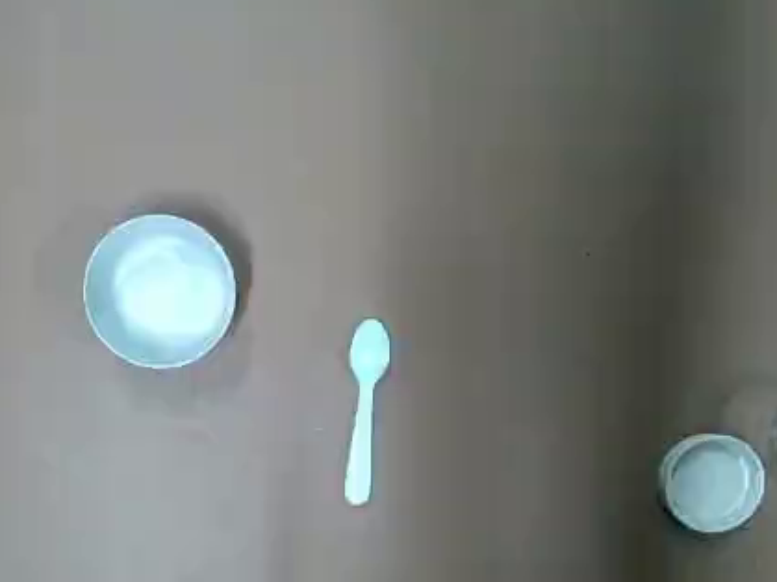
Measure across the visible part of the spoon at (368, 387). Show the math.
Real span: about 15.7 cm
Edge pixels: (365, 501), (371, 320)
Span in the image = sqrt((371 - 365)^2 + (501 - 320)^2) = 181 px
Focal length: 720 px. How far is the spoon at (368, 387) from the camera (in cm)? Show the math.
Depth = focal length * real span / span in the image = 720 * 15.7 / 181 = 62.5 cm
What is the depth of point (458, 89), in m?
0.589
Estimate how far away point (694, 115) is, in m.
0.590
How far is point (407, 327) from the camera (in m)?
0.611
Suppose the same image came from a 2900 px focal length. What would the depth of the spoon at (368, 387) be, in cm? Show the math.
Depth = focal length * real span / span in the image = 2900 * 15.7 / 181 = 251.5 cm
